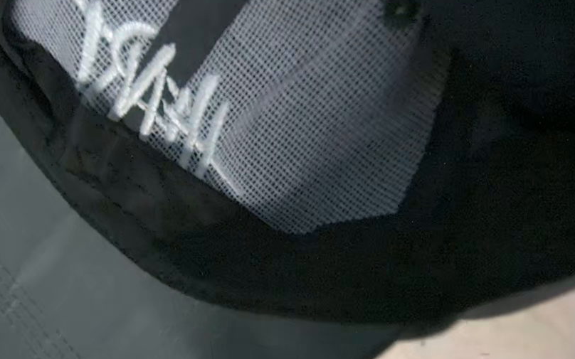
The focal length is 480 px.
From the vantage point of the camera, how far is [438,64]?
0.12 m

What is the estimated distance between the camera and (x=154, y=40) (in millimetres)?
121

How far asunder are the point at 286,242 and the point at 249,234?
11 millimetres

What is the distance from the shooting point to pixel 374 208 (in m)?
0.13

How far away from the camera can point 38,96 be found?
0.428ft

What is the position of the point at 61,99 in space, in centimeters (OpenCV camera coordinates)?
(-6.3, -2.0, 13.0)

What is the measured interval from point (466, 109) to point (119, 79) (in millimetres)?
85

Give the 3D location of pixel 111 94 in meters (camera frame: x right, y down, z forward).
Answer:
(-0.048, -0.021, 0.127)

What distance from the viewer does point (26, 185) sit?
13.5 centimetres

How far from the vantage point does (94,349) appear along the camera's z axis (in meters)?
0.14

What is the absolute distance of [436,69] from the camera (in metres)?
0.12

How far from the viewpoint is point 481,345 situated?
142mm

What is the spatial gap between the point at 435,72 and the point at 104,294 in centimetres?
10.3

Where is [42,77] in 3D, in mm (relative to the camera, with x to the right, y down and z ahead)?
(-69, -26, 130)

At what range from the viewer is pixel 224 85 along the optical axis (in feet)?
0.40

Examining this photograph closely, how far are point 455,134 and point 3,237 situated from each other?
133mm

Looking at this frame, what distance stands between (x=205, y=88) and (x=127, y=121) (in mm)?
24

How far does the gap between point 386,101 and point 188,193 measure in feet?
0.18
